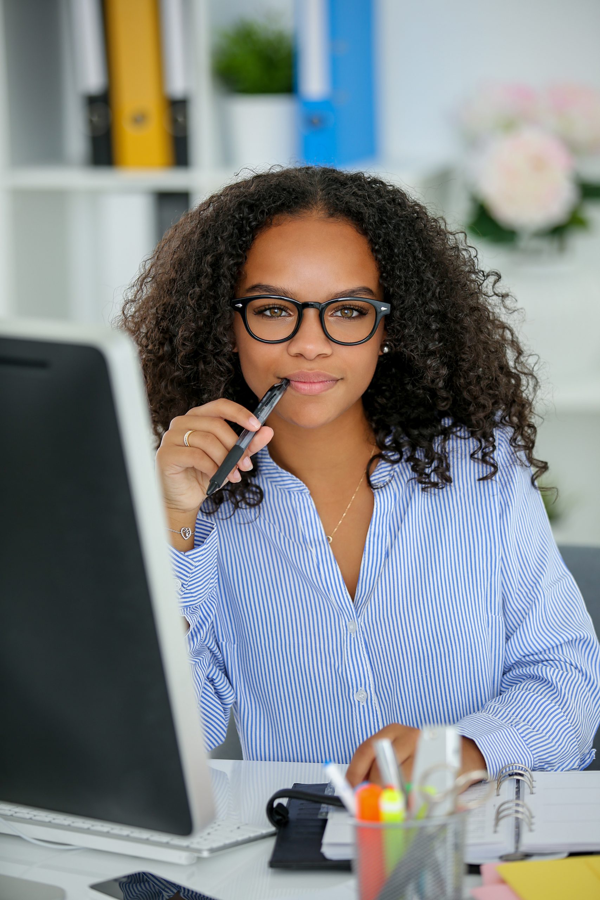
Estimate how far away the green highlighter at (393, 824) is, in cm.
165.6
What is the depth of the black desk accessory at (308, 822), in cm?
181.3
